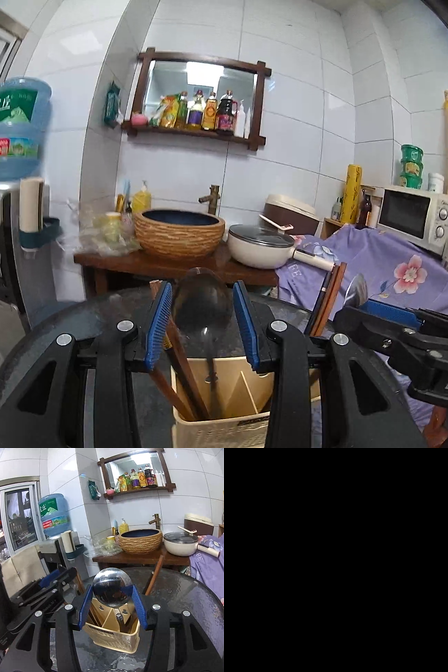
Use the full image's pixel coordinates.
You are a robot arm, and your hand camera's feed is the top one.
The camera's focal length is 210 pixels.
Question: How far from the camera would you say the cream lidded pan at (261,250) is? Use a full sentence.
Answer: The z-distance from the camera to the cream lidded pan at (261,250) is 77 cm.

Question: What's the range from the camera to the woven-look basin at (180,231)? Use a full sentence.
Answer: The camera sees the woven-look basin at (180,231) at a depth of 73 cm.

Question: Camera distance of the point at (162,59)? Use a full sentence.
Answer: Looking through the camera, the point at (162,59) is about 91 cm away.

